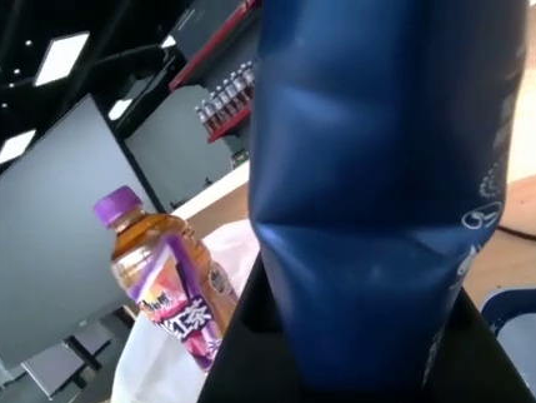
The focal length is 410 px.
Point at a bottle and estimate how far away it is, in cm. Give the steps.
Pixel: (171, 279)
Opposite edges: (135, 301), (201, 244)
Span in pixels = sqrt((201 - 135)^2 + (301 - 244)^2) = 87 px
Physical span ≈ 6.0 cm
Depth = focal length * physical span / span in pixels = 410 * 6.0 / 87 = 28.3 cm
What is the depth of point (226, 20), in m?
2.26
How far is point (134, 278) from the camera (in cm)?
28.3
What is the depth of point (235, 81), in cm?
232.3
